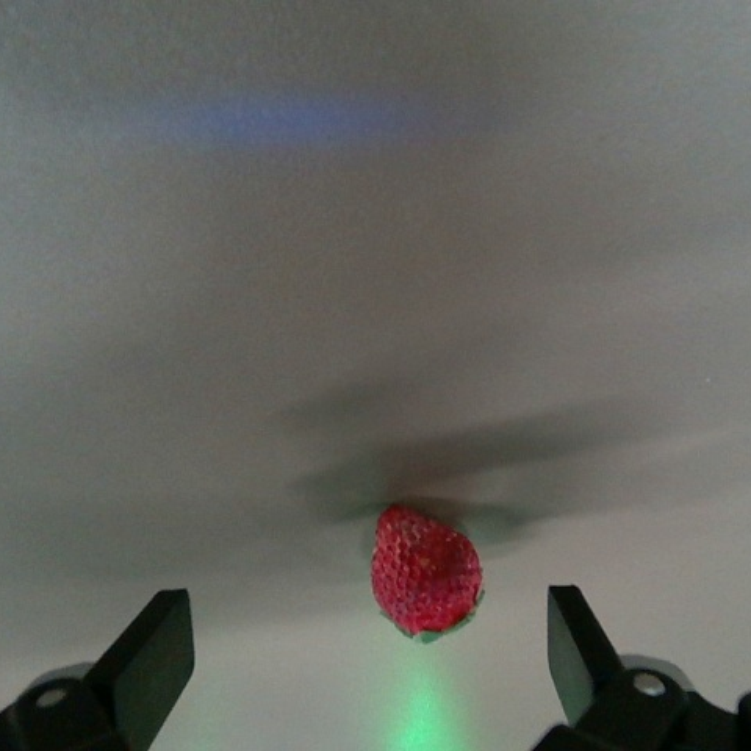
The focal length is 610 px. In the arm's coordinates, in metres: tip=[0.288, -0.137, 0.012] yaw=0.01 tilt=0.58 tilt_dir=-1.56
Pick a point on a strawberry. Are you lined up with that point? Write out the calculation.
Strawberry: at (427, 570)
Where the gripper would land: (371, 584)
Error right in the picture ~ 0.015 m
Error up in the picture ~ 0.013 m
Picture right, in the arm's axes = (cos(yaw), sin(yaw)) = (cos(0.01), sin(0.01)) = (1.000, 0.010)
Picture up, in the arm's axes = (-sin(yaw), cos(yaw)) = (-0.010, 1.000)
Move = error right * picture right + error up * picture up = 0.015 * (1.000, 0.010) + 0.013 * (-0.010, 1.000) = (0.015, 0.013) m
Target = tip + move = (0.288, -0.137) + (0.015, 0.013) = (0.303, -0.124) m
Distance to move = sqrt(0.015**2 + 0.013**2) = 0.01985 m
Lined up (within 0.02 m)? 0.01985 < 0.02, so yes
